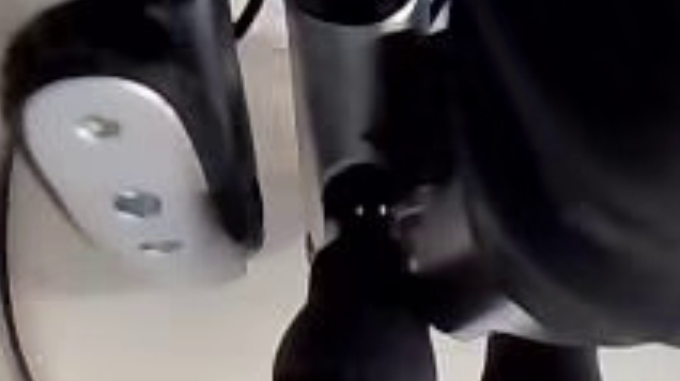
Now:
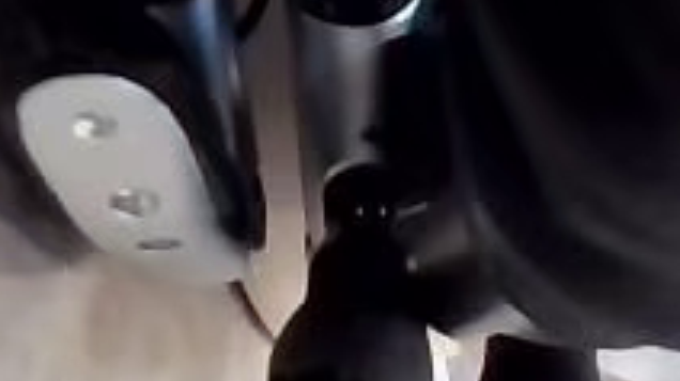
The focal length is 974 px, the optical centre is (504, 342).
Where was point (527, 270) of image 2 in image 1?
on the gripper
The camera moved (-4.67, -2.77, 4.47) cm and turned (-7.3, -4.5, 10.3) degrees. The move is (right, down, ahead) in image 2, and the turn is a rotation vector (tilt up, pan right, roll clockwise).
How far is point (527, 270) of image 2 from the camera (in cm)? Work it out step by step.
Same point in image 1: it moves with the camera, so can't triangulate
Depth by eye ≈ 8.0 cm
